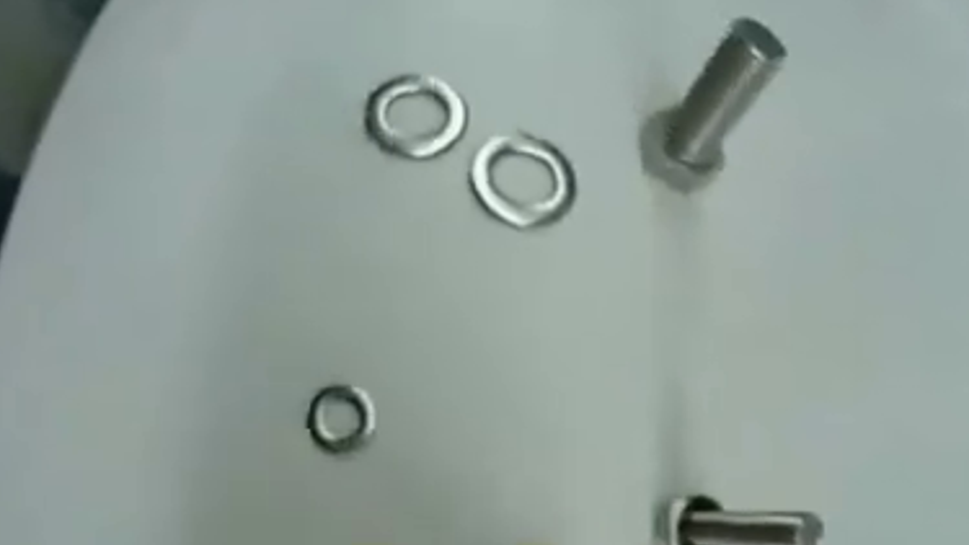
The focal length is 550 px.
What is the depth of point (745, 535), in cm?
10.6
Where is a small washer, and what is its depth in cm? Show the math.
Pixel: (401, 143)
Endpoints: (365, 117), (466, 117)
Size in pixels = 466 - 365 = 101 px
True size ≈ 3.5 cm
Depth = focal length × true size / size in pixels = 550 × 3.5 / 101 = 19.1 cm
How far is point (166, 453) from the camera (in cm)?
14.0
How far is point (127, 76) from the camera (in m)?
0.18
